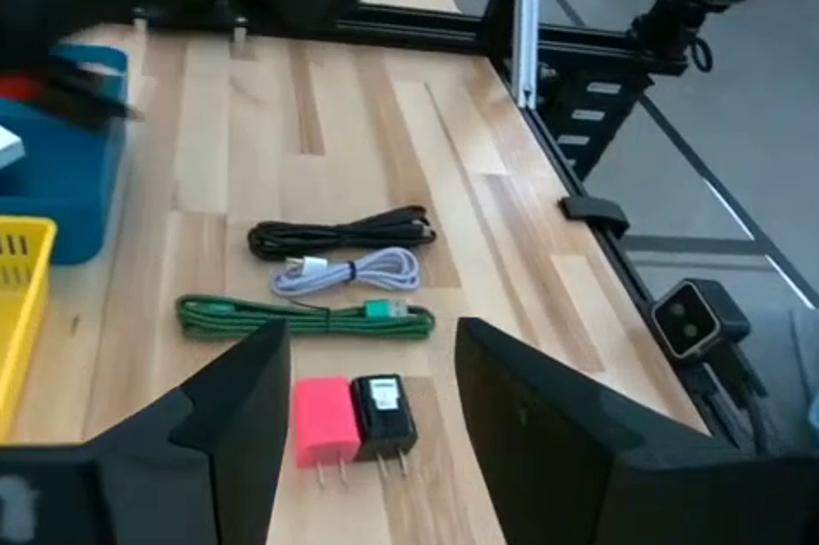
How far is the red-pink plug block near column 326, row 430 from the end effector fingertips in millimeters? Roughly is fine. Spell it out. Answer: two hundred one millimetres
